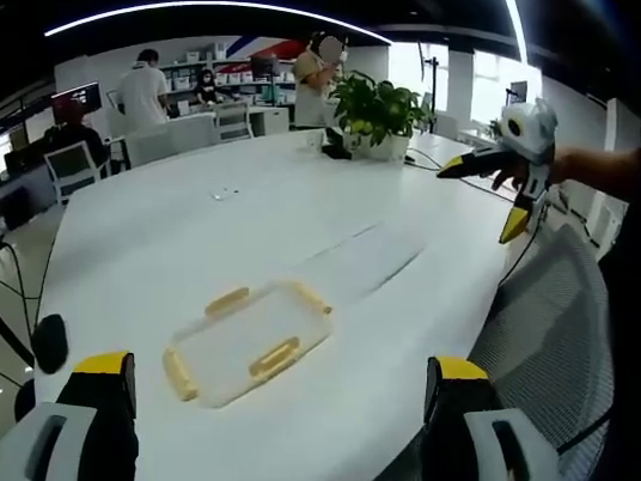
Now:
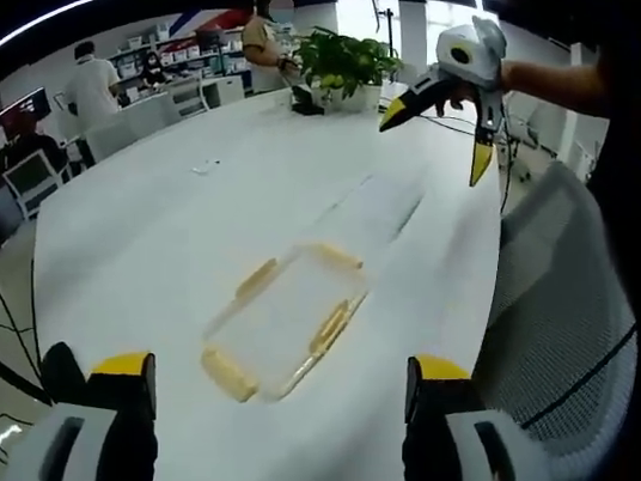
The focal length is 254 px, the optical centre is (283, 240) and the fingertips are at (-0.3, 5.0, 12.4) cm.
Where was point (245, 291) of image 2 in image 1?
[214, 311]
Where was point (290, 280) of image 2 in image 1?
[260, 310]
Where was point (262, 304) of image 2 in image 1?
[228, 325]
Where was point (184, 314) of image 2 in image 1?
[163, 318]
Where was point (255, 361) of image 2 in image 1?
[204, 370]
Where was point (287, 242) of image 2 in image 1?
[268, 276]
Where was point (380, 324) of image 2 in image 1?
[329, 368]
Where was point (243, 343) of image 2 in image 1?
[200, 354]
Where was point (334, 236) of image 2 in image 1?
[312, 278]
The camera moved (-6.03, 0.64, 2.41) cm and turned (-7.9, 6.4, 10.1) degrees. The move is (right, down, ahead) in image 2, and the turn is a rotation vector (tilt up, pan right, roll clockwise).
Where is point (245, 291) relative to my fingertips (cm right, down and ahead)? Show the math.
Same point in image 1: (214, 311)
Lens distortion: small
Without the rotation = (214, 311) rotated by (7.9, -6.4, -10.1) degrees = (196, 290)
Shift in x = 196 - 245 = -49 px
Pixels from centre = 196 - 283 = -87 px
Depth = (focal length * move right - pixels from centre * move ahead) / shift = (254 * (-6.03) - (-87) * 2.41) / (-49) = (-1531.62 - (-209.67)) / (-49) = -1321.95 / (-49) = 27.0 cm
Right of the camera = (x - centre x) * depth / focal length = (245 - 283) * 27.0 / 254 = -4.0 cm
Down from the camera = (y - centre y) * depth / focal length = (291 - 240) * 27.0 / 254 = 5.4 cm
From the fingertips = (right, down, depth) - fingertips = (-4.0, 5.4, 27.0) - (-0.3, 5.0, 12.4) = (-3.7, 0.4, 14.6) cm
Would closing now pinch that exact spot? no
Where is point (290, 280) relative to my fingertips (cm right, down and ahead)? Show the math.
Same point in image 1: (260, 310)
Lens distortion: small
Without the rotation = (260, 310) rotated by (7.9, -6.4, -10.1) degrees = (242, 280)
Shift in x = 242 - 290 = -48 px
Pixels from centre = 242 - 283 = -41 px
Depth = (focal length * move right - pixels from centre * move ahead) / shift = (254 * (-6.03) - (-41) * 2.41) / (-48) = (-1531.62 - (-98.81)) / (-48) = -1432.81 / (-48) = 29.9 cm
Right of the camera = (x - centre x) * depth / focal length = (290 - 283) * 29.9 / 254 = 0.8 cm
Down from the camera = (y - centre y) * depth / focal length = (280 - 240) * 29.9 / 254 = 4.7 cm
From the fingertips = (right, down, depth) - fingertips = (0.8, 4.7, 29.9) - (-0.3, 5.0, 12.4) = (1.1, -0.3, 17.5) cm
Would closing now pinch that exact spot? no
